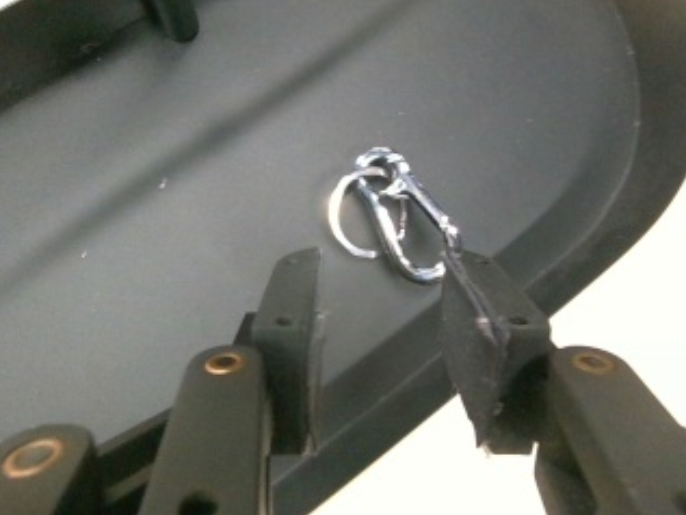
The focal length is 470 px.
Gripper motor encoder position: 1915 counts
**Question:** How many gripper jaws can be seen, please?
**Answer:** Two

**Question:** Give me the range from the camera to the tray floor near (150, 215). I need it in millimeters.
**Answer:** Approximately 150mm

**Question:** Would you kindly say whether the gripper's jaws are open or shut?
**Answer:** Open

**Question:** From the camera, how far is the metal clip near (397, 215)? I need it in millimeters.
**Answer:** Approximately 163mm

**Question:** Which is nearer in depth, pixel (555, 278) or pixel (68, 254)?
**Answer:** Pixel (68, 254)

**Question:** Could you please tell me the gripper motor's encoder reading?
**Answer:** 1915 counts

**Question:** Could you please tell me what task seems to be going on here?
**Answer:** Picking up a carabiner

